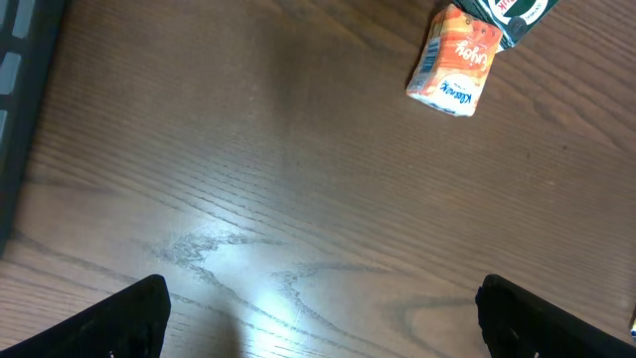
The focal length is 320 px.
How long is a straight line from the fingertips to the orange carton @ 447,84? In cm, please.
Answer: About 21.5 centimeters.
